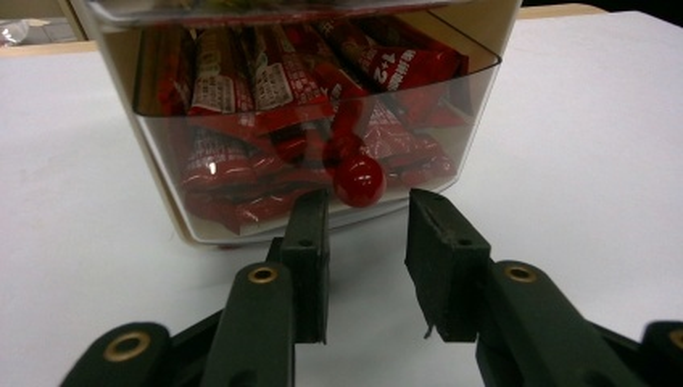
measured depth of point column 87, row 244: 16 centimeters
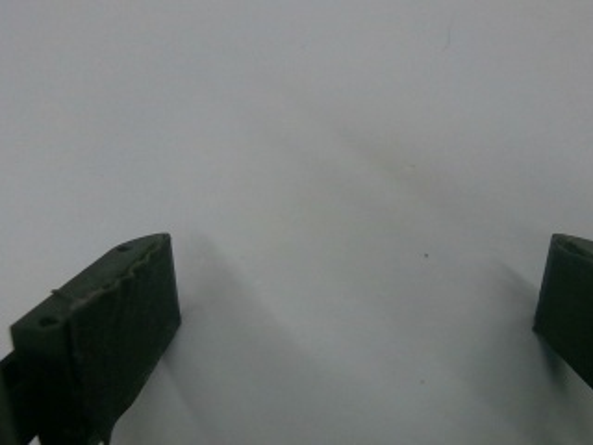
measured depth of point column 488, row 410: 12 centimeters
